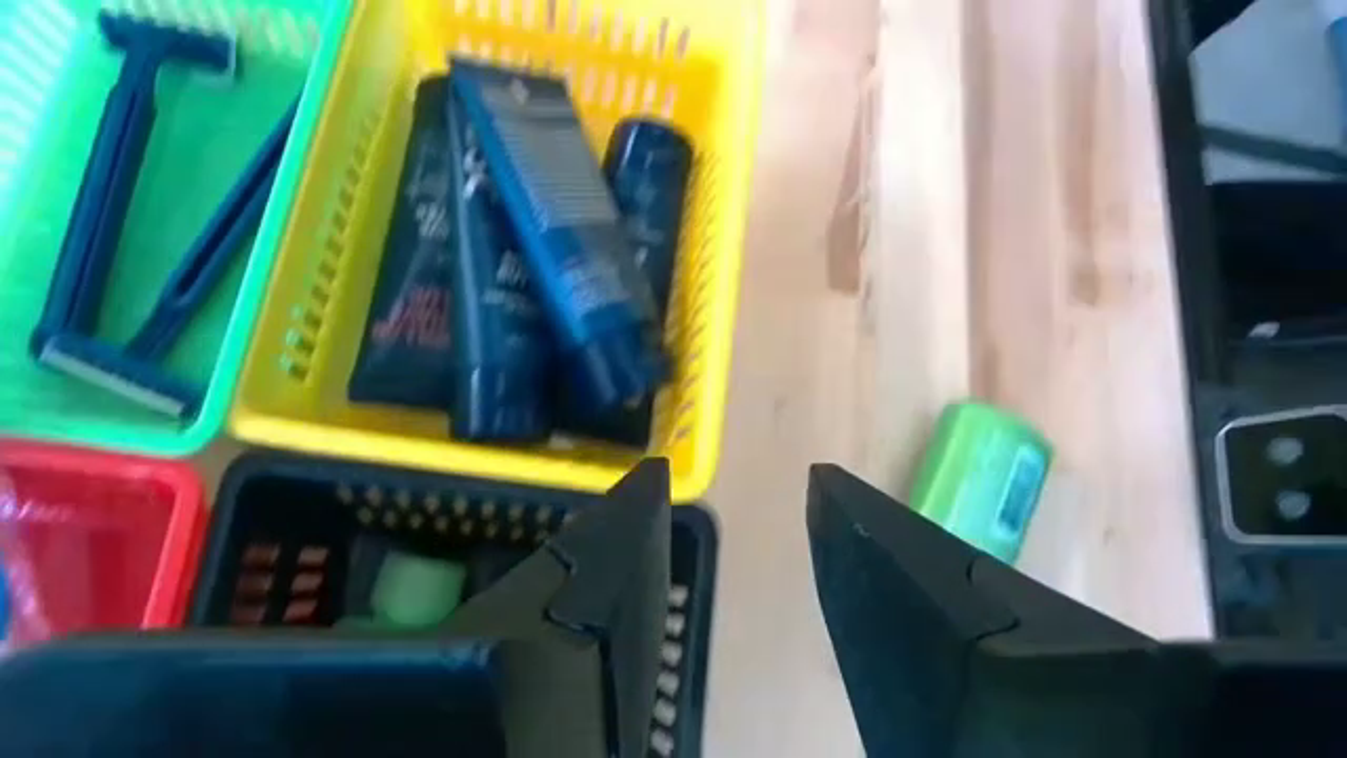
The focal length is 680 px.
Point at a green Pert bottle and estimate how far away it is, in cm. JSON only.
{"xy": [990, 455], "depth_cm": 22.6}
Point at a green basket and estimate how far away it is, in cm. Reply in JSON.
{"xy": [217, 116], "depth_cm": 22.8}
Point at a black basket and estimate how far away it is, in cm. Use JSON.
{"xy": [297, 504], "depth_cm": 17.2}
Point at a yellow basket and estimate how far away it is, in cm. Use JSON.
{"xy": [661, 60], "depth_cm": 22.4}
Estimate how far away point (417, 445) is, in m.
0.166
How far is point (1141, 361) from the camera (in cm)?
27.5
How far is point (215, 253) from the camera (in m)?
0.213
